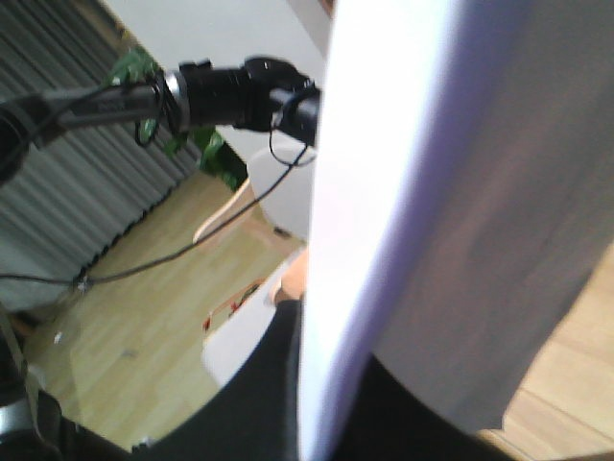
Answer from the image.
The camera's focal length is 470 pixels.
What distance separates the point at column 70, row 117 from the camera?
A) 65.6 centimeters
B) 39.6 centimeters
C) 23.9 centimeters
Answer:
B
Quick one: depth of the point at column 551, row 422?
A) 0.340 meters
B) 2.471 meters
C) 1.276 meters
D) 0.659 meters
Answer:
A
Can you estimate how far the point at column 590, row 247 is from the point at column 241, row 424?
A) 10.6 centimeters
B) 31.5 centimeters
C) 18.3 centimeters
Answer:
C
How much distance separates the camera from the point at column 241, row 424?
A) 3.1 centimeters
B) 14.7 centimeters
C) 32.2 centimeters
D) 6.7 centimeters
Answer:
D
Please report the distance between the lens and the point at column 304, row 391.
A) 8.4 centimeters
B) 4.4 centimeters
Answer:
A
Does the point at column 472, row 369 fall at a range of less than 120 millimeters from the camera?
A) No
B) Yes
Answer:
A
